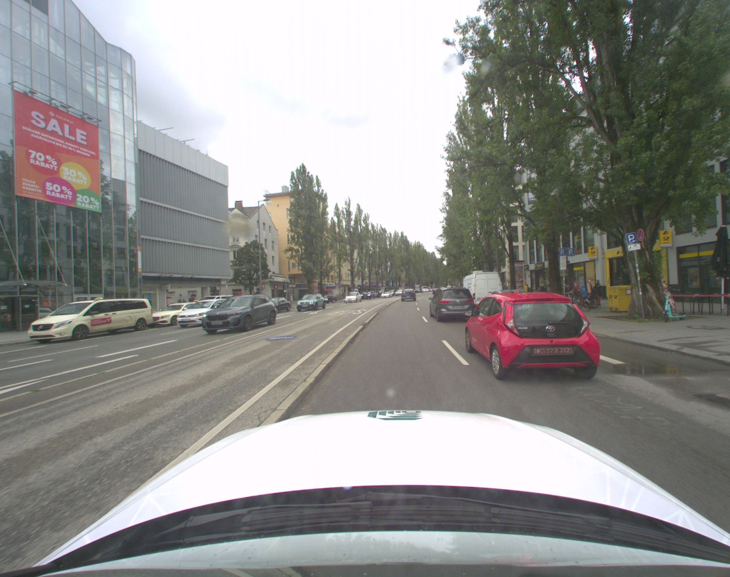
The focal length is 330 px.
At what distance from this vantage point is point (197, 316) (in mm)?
19914

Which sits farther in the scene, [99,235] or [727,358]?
[99,235]

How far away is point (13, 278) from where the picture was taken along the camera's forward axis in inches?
1014

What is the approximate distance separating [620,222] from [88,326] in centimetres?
2534

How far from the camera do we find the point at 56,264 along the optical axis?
967 inches

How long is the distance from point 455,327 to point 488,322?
6.90 metres

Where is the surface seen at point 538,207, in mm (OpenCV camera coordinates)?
(8713, -3978, 15677)

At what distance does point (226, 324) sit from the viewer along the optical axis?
14.7 meters

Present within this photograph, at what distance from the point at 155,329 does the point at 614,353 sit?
70.1ft

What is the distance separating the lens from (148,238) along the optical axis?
122 feet

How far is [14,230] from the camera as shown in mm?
25747

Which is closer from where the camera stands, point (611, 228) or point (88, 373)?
point (88, 373)

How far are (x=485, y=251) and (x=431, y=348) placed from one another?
39.5 metres

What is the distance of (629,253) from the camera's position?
491 inches

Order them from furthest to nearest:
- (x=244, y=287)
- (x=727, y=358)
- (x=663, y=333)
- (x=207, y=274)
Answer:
(x=244, y=287), (x=207, y=274), (x=663, y=333), (x=727, y=358)

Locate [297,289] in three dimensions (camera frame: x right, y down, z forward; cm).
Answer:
(-1571, 22, 7936)

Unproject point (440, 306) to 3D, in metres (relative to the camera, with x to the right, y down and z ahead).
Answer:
(3.47, 0.82, 14.64)

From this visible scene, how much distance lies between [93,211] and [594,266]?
1656 inches

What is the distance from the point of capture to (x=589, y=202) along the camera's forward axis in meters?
14.5

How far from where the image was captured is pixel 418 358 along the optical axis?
7006 mm

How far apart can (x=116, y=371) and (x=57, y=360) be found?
15.7ft

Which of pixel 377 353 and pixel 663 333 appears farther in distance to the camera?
pixel 663 333

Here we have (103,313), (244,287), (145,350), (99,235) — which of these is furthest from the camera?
(244,287)
